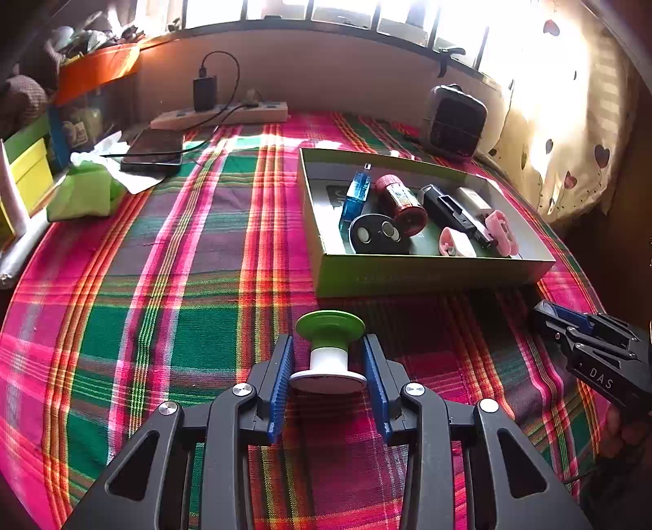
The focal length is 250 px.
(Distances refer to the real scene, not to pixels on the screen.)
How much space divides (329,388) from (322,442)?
0.03 metres

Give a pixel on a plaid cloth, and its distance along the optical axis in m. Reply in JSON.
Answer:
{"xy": [171, 285], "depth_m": 0.141}

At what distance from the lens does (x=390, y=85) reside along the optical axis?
430 millimetres

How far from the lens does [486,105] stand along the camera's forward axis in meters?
0.44

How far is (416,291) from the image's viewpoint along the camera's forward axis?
0.528 ft

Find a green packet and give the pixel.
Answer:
(82, 193)

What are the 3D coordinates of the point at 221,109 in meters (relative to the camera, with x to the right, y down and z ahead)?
(-0.185, -0.298, 0.344)

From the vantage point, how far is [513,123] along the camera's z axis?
41.7 cm

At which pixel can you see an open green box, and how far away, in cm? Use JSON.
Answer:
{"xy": [428, 271], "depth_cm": 14.4}

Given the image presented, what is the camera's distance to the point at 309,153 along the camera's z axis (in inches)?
8.57

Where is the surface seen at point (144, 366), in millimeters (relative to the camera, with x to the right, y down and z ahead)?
(-99, 49, 105)

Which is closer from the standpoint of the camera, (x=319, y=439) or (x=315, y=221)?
(x=319, y=439)

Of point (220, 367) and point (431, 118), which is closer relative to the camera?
point (220, 367)

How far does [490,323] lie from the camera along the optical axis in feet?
0.52

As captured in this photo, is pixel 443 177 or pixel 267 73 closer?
pixel 443 177

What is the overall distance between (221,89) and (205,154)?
0.956ft

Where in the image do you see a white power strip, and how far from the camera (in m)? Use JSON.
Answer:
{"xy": [222, 116], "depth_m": 0.340}

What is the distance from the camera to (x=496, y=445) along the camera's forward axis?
46 mm

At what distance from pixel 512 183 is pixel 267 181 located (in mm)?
553

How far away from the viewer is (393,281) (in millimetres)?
147

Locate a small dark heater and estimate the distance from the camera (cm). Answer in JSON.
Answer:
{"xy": [457, 120], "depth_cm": 32.8}

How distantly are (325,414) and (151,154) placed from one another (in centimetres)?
30.1

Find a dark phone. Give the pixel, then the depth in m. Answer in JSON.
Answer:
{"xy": [155, 149], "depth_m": 0.230}
